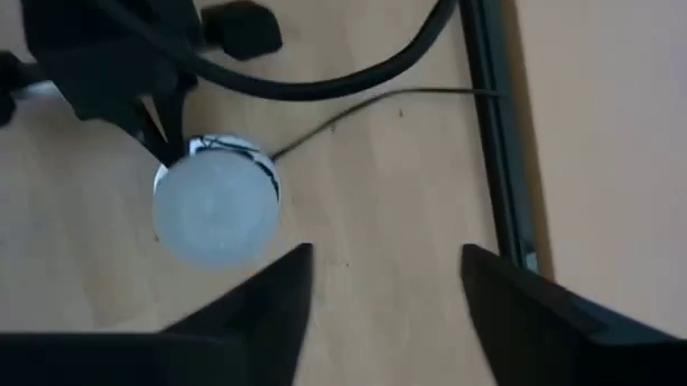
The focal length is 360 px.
Check the photo: how much farther is point x=106, y=239 than point x=170, y=116? [centimeters] Round it. Return JSON.
Answer: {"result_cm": 4}
Check the photo: how much farther is point x=363, y=21 than point x=7, y=250? [centimeters] Round it. Return JSON.
Answer: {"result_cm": 7}
Can you tell how far point x=21, y=320 is from the camera? [centimeters] Round it. Return JSON.
Answer: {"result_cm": 27}
Looking at this photo, what's the depth of point x=270, y=63? [centimeters] Round it. Return JSON.
Answer: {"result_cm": 31}
depth from camera for point x=332, y=147
[centimeters] Round it. Return JSON.
Answer: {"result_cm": 34}
